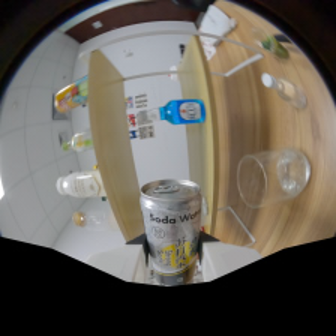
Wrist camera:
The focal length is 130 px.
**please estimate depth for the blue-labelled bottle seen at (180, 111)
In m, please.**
0.173 meters

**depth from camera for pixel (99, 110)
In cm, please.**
16.7 centimeters

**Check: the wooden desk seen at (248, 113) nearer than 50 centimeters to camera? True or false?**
True

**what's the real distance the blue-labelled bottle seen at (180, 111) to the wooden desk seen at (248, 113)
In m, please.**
0.223 meters

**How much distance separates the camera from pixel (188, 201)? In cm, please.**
8.5 centimeters

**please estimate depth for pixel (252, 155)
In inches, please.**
4.7 inches

